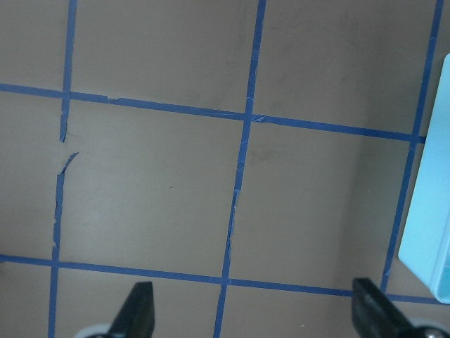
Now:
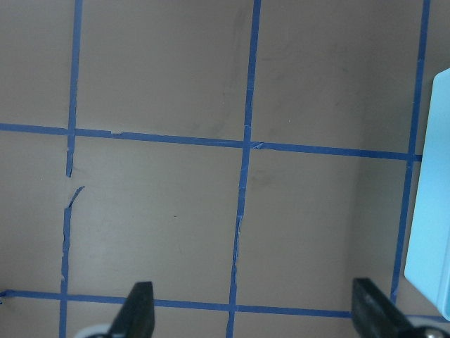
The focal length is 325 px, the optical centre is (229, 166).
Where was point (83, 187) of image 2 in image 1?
[77, 153]
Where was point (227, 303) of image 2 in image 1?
[220, 276]
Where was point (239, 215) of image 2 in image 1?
[236, 190]
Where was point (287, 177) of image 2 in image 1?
[287, 152]
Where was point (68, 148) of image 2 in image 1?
[62, 112]
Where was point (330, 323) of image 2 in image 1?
[322, 300]
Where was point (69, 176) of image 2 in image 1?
[62, 141]
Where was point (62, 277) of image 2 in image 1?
[54, 244]
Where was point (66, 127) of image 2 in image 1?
[60, 90]
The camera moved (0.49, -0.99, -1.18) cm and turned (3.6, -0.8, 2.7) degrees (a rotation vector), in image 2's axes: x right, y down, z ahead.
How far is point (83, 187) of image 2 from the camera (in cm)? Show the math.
In image 1: (77, 153)
Lens distortion: small
Without the rotation = (77, 153) rotated by (-3.6, 0.8, -2.7) degrees = (83, 180)
Parallax in y = 180 - 187 = -7 px, too small to triangulate
Depth by eye ≈ 46.1 cm
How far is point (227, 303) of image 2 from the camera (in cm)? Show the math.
In image 1: (220, 276)
Lens distortion: small
Without the rotation = (220, 276) rotated by (-3.6, 0.8, -2.7) degrees = (230, 299)
Parallax in y = 299 - 303 = -4 px, too small to triangulate
Depth by eye ≈ 47.9 cm
